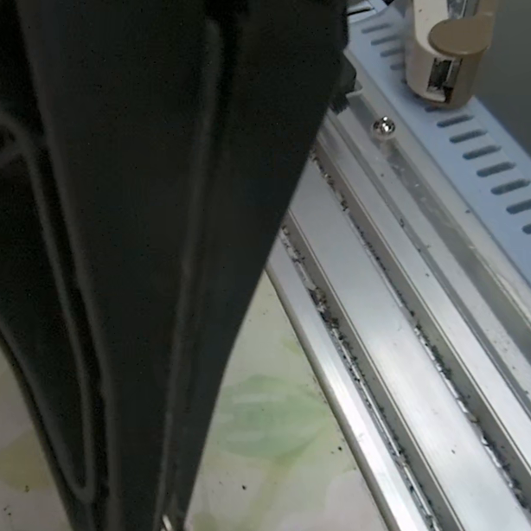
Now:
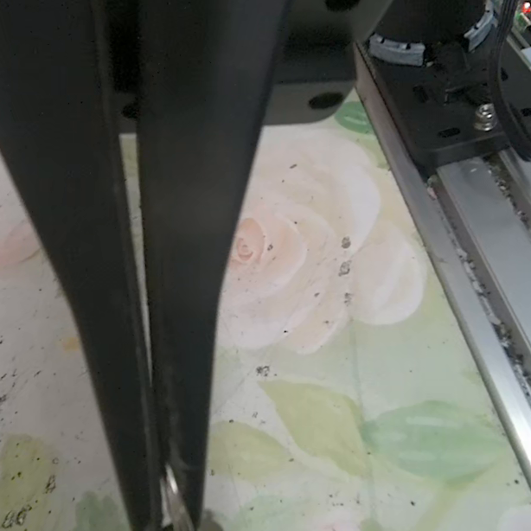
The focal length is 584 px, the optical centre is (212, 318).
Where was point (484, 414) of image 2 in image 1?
[306, 383]
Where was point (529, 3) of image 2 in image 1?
out of view
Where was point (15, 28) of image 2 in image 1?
moved
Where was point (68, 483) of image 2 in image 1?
out of view
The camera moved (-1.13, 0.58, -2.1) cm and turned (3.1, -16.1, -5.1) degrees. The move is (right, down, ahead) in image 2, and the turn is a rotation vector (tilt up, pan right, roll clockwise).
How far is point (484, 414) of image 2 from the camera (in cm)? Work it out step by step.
Match in image 1: (306, 383)
Lens distortion: small, but non-square pixels can throw off triangulation
Estimated depth: about 21.2 cm
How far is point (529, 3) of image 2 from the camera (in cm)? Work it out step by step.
Match in image 1: out of view, so can't triangulate
Estimated depth: about 35.6 cm
